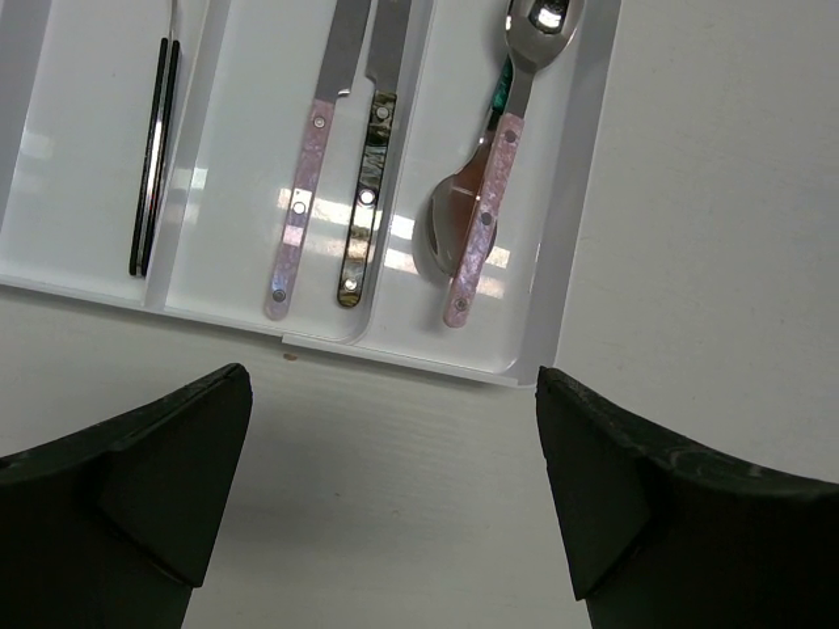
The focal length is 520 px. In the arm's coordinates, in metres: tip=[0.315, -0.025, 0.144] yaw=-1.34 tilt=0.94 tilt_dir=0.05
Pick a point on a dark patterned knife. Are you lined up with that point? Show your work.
Dark patterned knife: at (369, 222)
Where the gripper would land, going straight down: (350, 360)
Gap right in the image ≈ 0.012 m
Gap up in the image ≈ 0.072 m
Image right, in the arm's axes = (cos(yaw), sin(yaw)) = (cos(-1.34), sin(-1.34)) = (0.229, -0.973)
Image up, in the arm's axes = (-sin(yaw), cos(yaw)) = (0.973, 0.229)
Move = gap right × image right + gap up × image up = 0.012 × (0.229, -0.973) + 0.072 × (0.973, 0.229) = (0.073, 0.005) m
New position = tip + move = (0.315, -0.025) + (0.073, 0.005) = (0.388, -0.020) m
Distance to move = √(0.073² + 0.005²) = 0.073 m
Lined up (within 0.02 m)? 0.073 ≥ 0.02, so no
